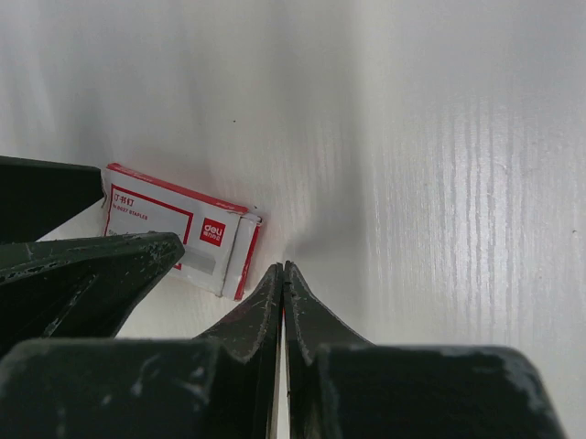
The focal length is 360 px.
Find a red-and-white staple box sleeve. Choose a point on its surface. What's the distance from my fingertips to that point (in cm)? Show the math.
Where the fingertips would meet: at (284, 271), depth ≈ 14.9 cm
Red-and-white staple box sleeve: at (216, 230), depth ≈ 15.2 cm
Forward = object depth − fingertip depth = 15.2 − 14.9 = 0.3 cm
Right of the fingertips ≈ -2.9 cm
Down from the fingertips ≈ -1.7 cm
Distance = √(forward² + right² + down²) = √(0.3² + (-2.9)² + (-1.7)²) = 3.4 cm
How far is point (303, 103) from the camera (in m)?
0.141
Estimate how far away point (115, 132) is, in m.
0.163
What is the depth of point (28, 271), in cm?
9.3
